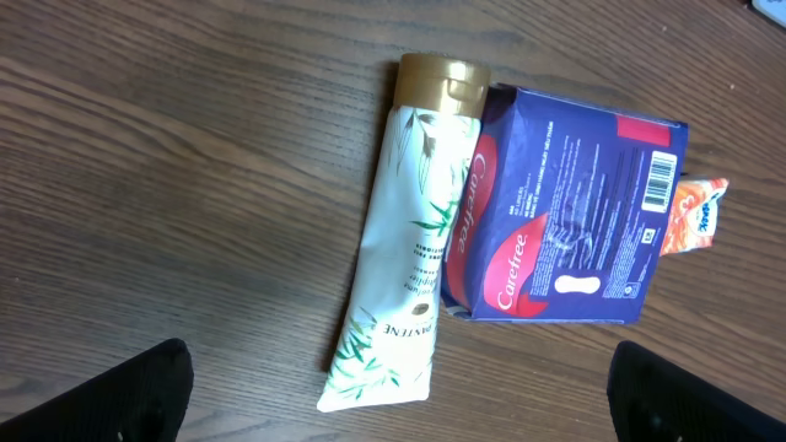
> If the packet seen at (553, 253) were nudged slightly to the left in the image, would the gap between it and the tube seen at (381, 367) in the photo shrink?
yes
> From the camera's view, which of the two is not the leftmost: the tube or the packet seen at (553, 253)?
the packet
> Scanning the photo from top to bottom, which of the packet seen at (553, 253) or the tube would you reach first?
the packet
